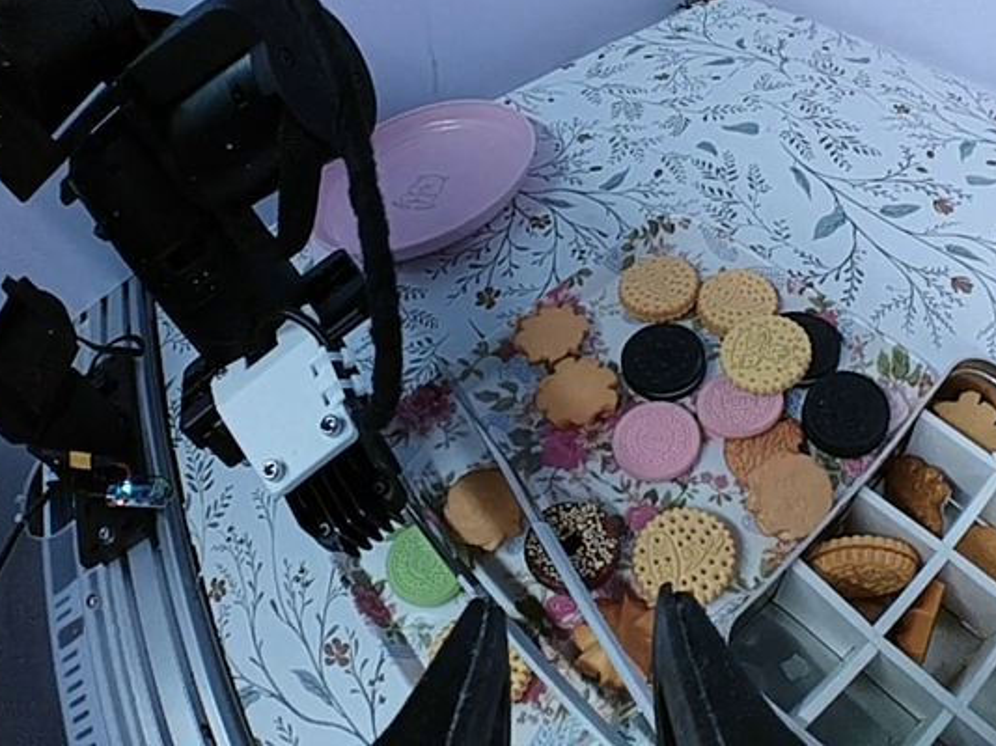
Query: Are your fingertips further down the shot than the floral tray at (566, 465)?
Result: Yes.
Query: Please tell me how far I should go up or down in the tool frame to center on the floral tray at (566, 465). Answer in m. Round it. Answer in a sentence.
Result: The gripper's vertical error to the floral tray at (566, 465), expressed in its own frame, is 0.13 metres down.
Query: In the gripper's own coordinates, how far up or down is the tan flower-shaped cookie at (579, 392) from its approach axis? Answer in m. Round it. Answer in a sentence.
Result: The up/down move of the end effector in its own frame that lines it up with the tan flower-shaped cookie at (579, 392) is 0.10 metres down.
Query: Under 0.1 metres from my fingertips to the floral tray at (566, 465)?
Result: no
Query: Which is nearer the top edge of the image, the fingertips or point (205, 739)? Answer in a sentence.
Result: The fingertips are nearer the top of the image than point (205, 739).
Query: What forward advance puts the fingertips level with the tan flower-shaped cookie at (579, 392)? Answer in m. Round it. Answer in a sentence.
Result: Moving straight along its axis, the tool tip reaches the level of the tan flower-shaped cookie at (579, 392) after 0.21 metres.
